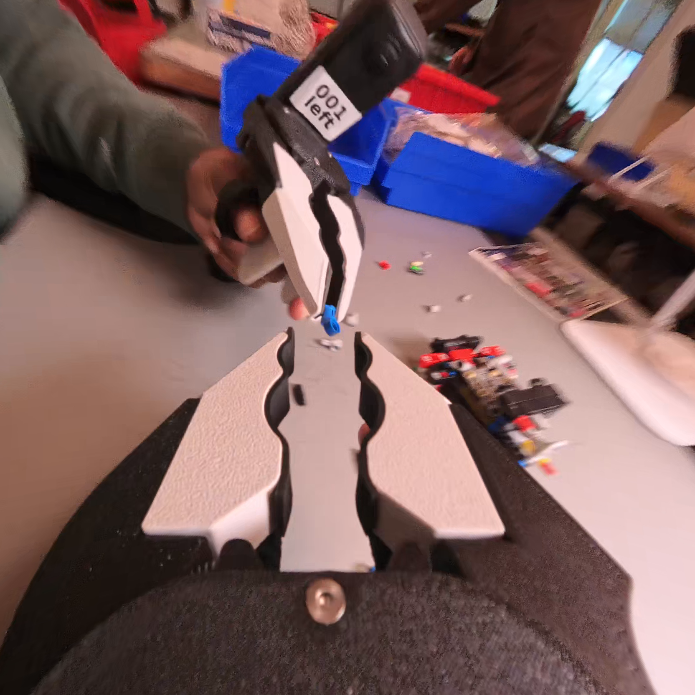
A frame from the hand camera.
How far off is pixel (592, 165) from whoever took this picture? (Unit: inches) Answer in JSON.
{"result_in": 82.0}
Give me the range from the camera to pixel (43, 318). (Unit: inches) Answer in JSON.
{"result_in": 8.1}
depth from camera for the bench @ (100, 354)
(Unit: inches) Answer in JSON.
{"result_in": 7.9}
